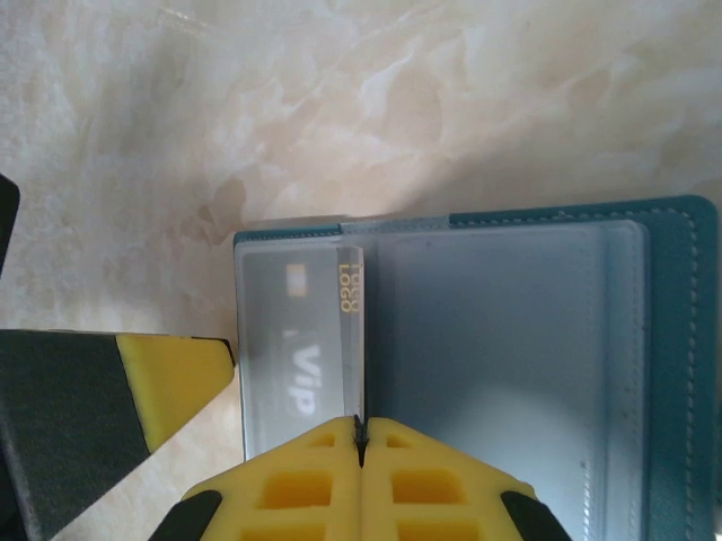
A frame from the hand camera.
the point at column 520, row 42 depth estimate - 11.0 cm.
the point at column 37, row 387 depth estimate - 11.9 cm.
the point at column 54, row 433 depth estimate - 11.9 cm.
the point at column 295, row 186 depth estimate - 16.9 cm.
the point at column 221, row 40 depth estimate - 19.6 cm.
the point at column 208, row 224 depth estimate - 21.1 cm.
